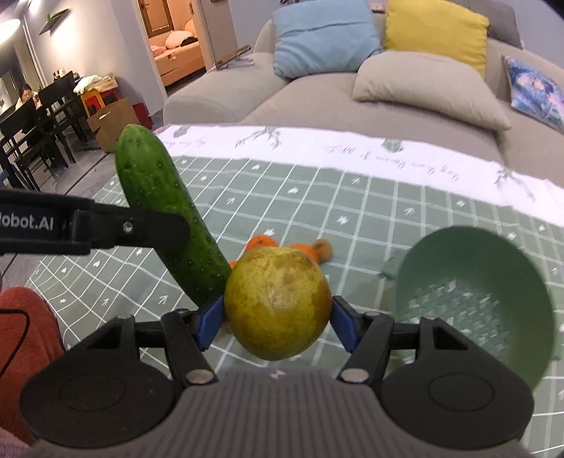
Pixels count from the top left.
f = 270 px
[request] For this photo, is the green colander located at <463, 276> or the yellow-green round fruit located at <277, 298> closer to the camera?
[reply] Closer: the yellow-green round fruit
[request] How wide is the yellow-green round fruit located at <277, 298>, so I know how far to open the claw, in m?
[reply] It measures about 0.052 m.
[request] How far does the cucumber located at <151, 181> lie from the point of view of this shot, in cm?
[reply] Looks like 12.5 cm.
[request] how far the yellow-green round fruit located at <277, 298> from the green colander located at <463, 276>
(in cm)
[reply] Approximately 27.5 cm.
